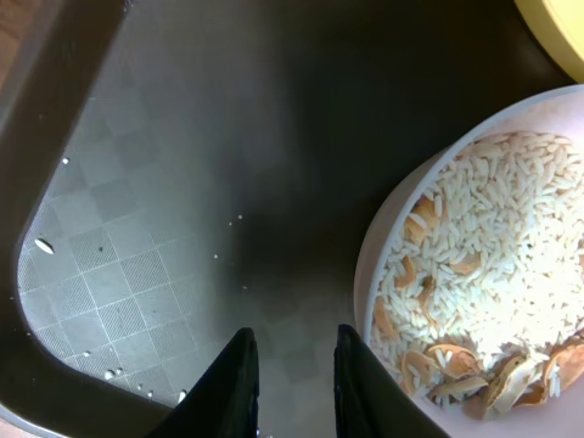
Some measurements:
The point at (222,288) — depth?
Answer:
13.1cm
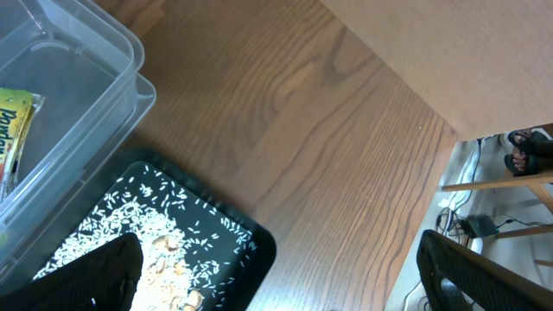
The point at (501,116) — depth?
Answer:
40.0cm
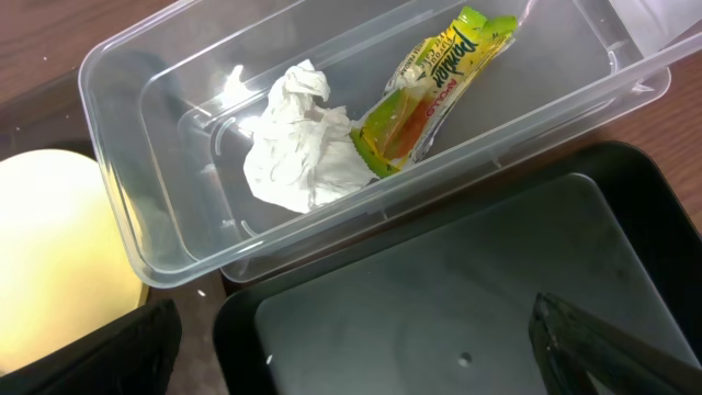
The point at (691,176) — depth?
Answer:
22.7cm
